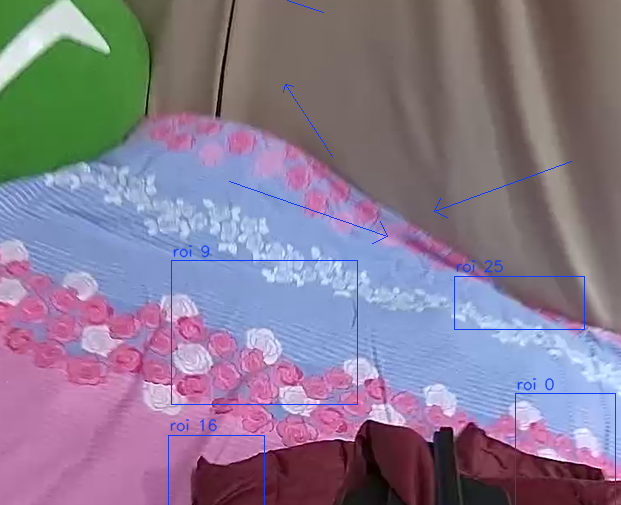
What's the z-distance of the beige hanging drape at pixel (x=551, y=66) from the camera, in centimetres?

53.0

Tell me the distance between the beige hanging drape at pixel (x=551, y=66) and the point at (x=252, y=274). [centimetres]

42.9

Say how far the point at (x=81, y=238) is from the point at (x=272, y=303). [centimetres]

22.5

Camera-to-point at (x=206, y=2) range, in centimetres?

59.7

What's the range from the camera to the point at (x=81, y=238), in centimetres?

51.1

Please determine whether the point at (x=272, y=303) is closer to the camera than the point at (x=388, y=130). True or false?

true

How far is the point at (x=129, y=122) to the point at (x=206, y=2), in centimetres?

18.4

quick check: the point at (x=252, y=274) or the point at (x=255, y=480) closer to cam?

point at (x=255, y=480)

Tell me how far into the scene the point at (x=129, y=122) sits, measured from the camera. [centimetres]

63.6

